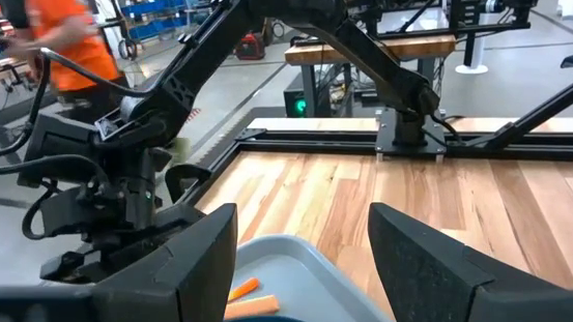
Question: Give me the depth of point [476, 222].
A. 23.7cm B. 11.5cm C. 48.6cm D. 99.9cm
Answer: C

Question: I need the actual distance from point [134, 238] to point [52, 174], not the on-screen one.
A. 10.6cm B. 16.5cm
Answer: A

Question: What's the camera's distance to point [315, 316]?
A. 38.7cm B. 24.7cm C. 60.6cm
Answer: A

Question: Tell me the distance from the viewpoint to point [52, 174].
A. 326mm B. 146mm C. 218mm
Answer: A

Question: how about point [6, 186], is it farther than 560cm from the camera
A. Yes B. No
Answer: B

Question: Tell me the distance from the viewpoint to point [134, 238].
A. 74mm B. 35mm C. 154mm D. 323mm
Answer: D

